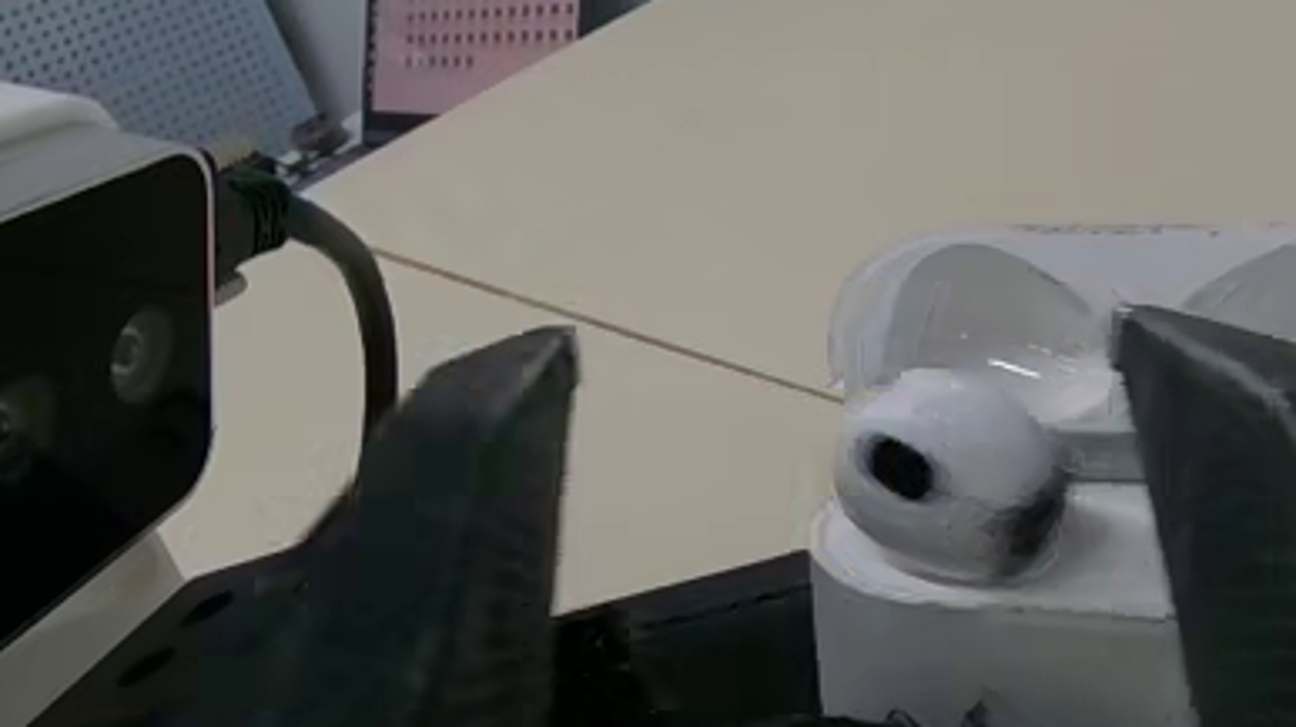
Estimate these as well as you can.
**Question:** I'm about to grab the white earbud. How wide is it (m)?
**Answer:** I'd say 0.017 m.

